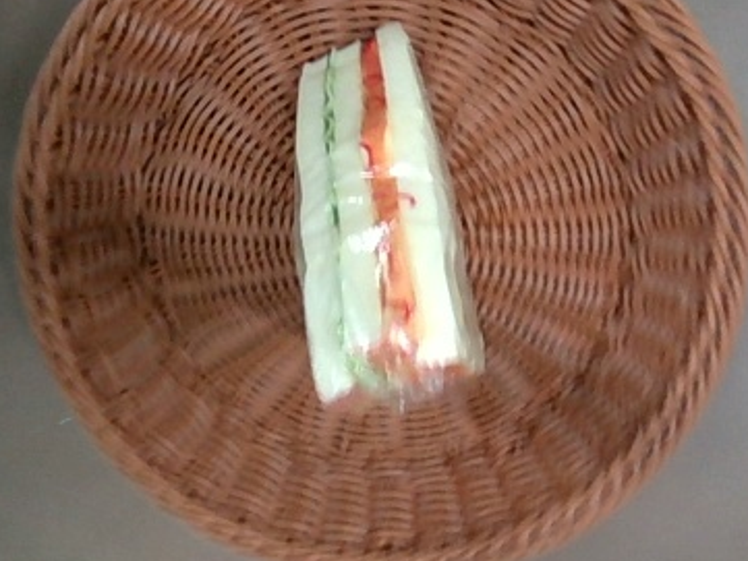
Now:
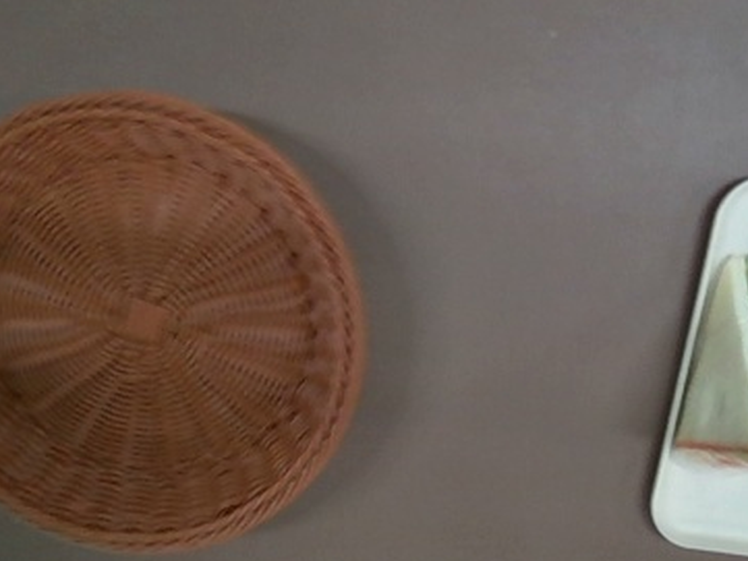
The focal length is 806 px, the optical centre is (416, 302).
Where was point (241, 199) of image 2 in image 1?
[600, 127]
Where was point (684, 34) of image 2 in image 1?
out of view
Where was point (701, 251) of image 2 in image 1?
out of view
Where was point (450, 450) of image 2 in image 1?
out of view
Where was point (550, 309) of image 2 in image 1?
out of view
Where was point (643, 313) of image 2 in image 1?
out of view
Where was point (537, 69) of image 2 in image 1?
out of view
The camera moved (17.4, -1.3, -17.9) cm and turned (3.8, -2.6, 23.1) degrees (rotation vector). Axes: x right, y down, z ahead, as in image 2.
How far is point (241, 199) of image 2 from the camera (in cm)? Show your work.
Same point in image 1: (600, 127)
Lens distortion: small
With the camera's turn undone = (600, 127) rotated by (-3.8, 2.6, -23.1) degrees = (562, 115)
Parallax in x = 562 - 241 = 321 px
Pixels from centre = 562 - 416 = 146 px
Depth = (focal length · move right - pixels from centre · move ahead) / parallax = (806 · 17.4 - 146 · (-17.9)) / 321 = (14024.4 - (-2613.4)) / 321 = 16637.8 / 321 = 51.8 cm
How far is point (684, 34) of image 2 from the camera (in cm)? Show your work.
Same point in image 1: out of view, so can't triangulate
Depth by eye ≈ 51.7 cm
